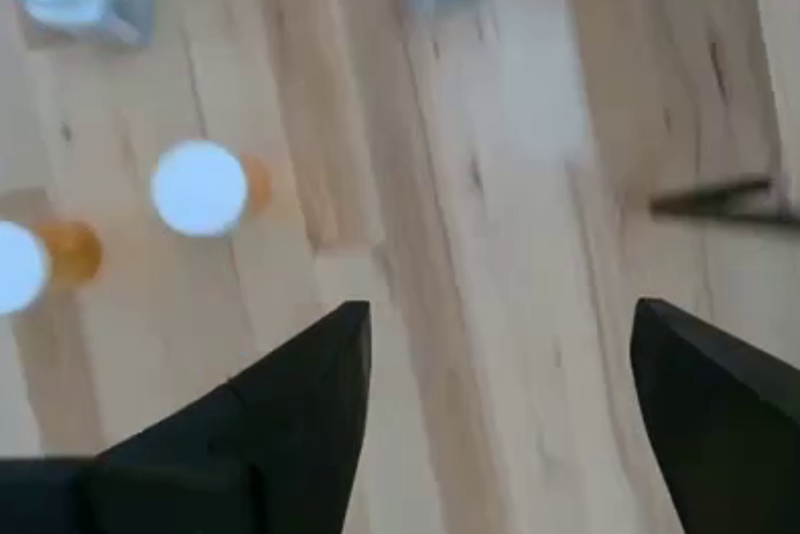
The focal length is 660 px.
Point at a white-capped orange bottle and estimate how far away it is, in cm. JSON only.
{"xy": [17, 262], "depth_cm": 31.0}
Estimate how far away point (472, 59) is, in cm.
38.1
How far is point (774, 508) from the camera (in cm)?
6.8
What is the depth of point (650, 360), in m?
0.10
